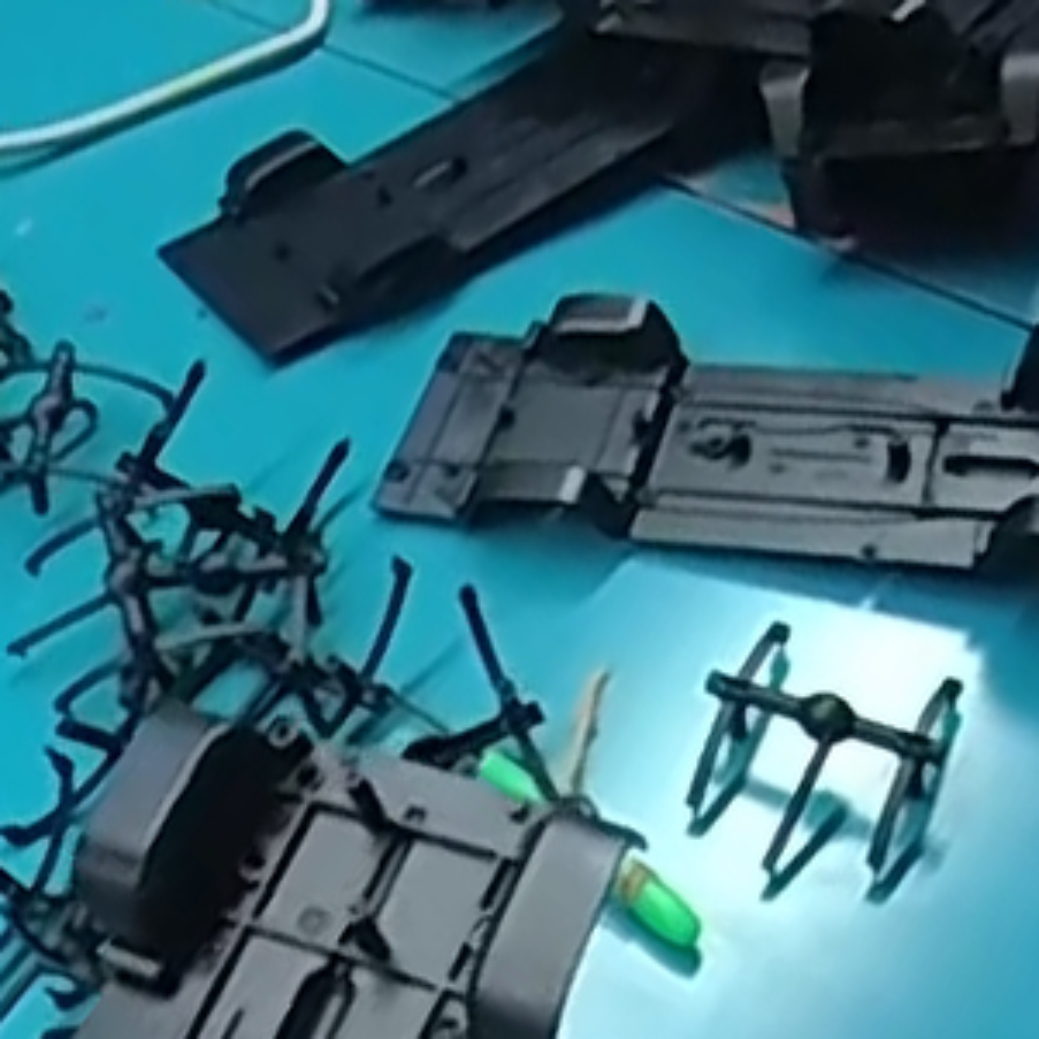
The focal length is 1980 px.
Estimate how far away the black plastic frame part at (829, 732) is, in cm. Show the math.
Endpoints: (691, 829), (960, 680)
Physical size ≈ 6.6 cm
Size in the image = √((960 - 691)² + (829 - 680)²) = 308 px
Depth = focal length × physical size / size in the image = 1980 × 6.6 / 308 = 42.4 cm
